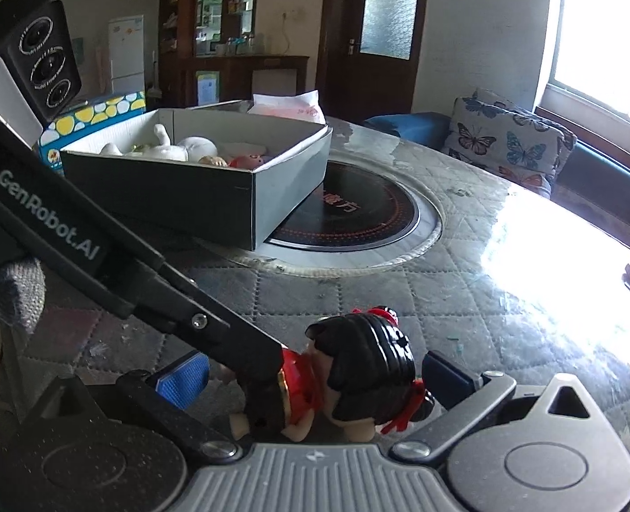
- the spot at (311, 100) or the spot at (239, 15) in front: spot at (311, 100)
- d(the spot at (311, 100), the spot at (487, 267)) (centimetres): 39.1
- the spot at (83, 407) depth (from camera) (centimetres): 6.1
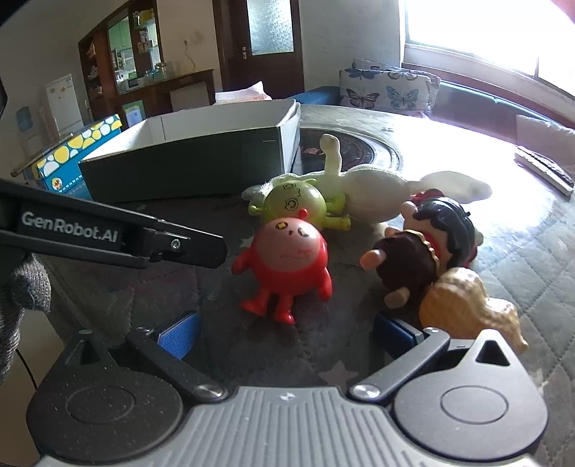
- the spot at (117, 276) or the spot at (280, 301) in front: spot at (280, 301)
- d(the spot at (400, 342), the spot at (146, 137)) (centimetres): 50.5
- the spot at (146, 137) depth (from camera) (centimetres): 41.4
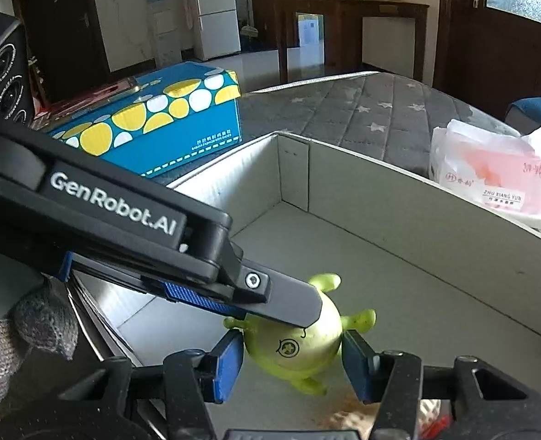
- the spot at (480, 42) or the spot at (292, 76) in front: spot at (480, 42)
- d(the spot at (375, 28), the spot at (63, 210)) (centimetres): 287.3
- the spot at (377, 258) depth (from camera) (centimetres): 24.2
